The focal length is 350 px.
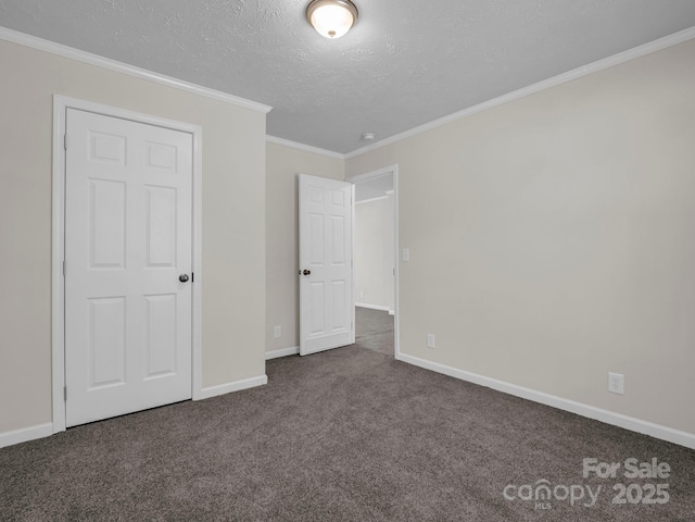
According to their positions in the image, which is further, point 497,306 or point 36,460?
point 497,306

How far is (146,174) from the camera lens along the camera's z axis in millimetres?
2604

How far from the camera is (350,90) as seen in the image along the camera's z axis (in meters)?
2.85

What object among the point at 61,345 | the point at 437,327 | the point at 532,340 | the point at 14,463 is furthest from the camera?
the point at 437,327

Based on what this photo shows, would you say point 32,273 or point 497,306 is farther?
point 497,306

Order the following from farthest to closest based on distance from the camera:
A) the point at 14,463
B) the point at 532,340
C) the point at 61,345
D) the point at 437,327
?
the point at 437,327, the point at 532,340, the point at 61,345, the point at 14,463

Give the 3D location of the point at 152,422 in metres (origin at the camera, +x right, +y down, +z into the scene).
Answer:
(-1.33, 1.10, 2.42)

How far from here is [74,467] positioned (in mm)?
1906

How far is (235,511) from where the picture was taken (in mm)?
1575

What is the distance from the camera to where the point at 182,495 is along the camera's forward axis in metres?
1.68

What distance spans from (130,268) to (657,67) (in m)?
3.75

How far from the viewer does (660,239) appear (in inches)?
87.0

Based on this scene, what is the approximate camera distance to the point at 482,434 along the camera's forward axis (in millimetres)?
2270

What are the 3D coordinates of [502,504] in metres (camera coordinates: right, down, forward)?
(0.71, 1.12, 1.63)

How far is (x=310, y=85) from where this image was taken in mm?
2760

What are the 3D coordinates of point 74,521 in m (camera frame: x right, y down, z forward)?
(-1.17, 1.11, 1.51)

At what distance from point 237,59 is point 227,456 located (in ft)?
8.25

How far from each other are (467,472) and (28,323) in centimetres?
273

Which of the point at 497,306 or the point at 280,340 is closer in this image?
the point at 497,306

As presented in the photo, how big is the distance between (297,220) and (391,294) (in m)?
3.87

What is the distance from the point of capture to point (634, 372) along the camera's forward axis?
231cm

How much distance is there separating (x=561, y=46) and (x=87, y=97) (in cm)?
314

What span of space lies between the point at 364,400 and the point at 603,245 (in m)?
2.07
